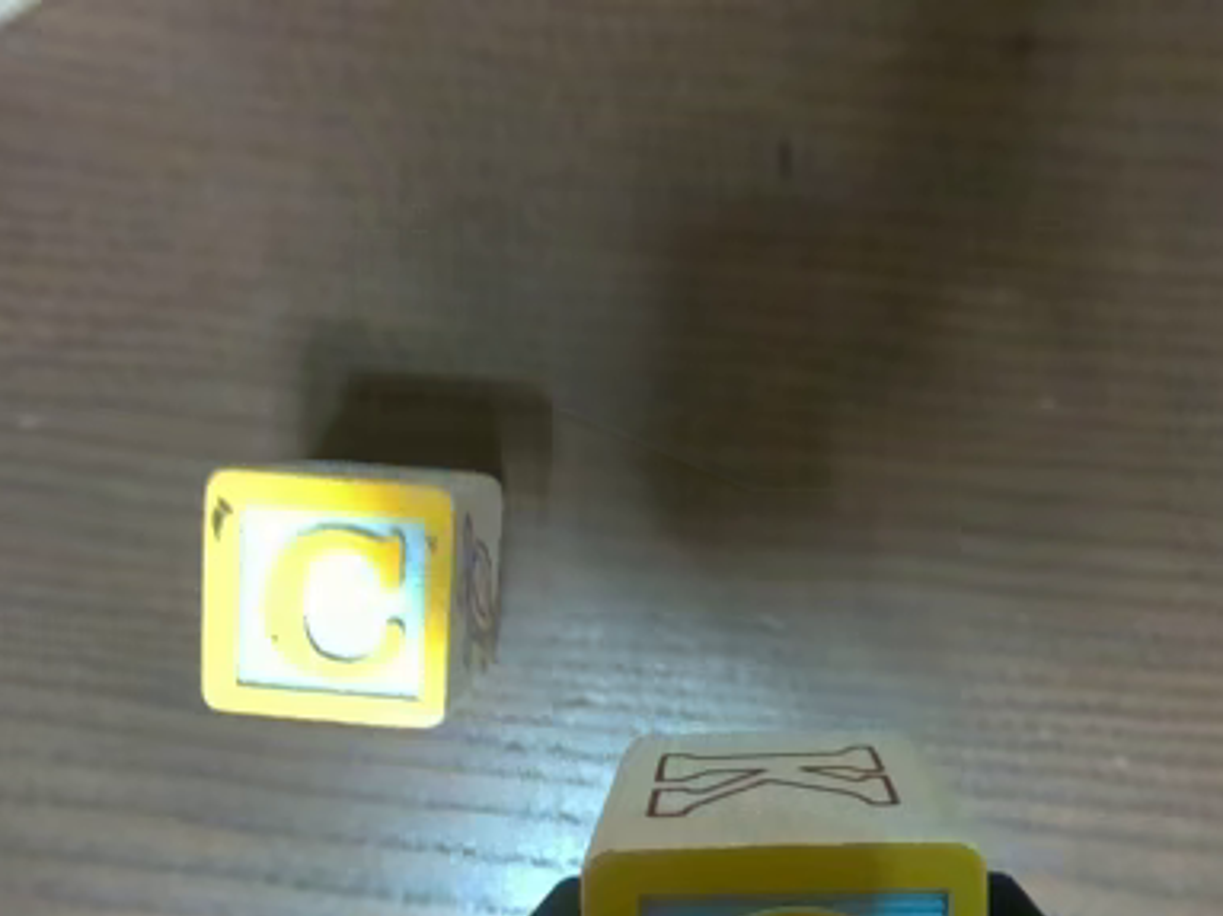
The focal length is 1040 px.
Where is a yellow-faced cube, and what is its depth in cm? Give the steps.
Position in the image: (349, 547)
Edge pixels: (344, 721), (355, 466)
Size in the image = sqrt((355 - 344)^2 + (721 - 466)^2) = 255 px
Physical size ≈ 3.2 cm
Distance = focal length * physical size / size in the image = 1040 * 3.2 / 255 = 13.1 cm
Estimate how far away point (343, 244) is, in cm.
14.9
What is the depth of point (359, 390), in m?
0.152
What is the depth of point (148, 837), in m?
0.160
